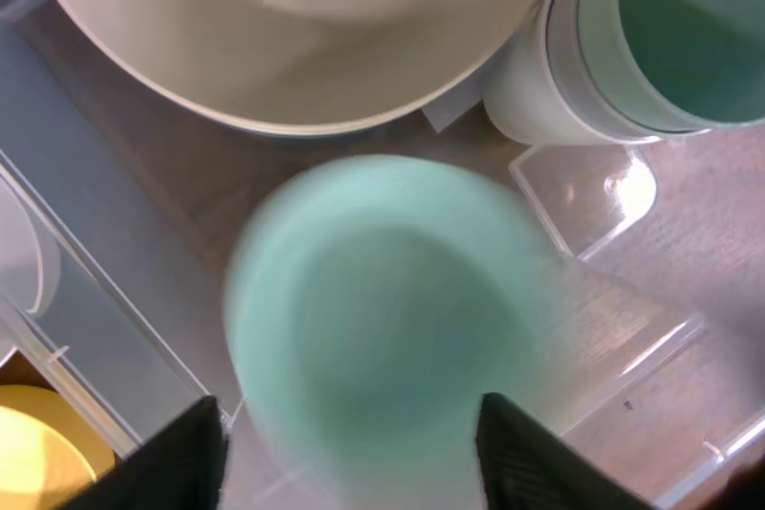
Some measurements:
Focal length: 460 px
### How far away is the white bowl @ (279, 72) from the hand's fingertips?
I estimate 162 mm.

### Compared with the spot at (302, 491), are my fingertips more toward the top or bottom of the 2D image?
The fingertips are closer to the top edge than the spot at (302, 491).

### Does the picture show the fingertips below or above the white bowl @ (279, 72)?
The fingertips appear below the white bowl @ (279, 72) in the picture.

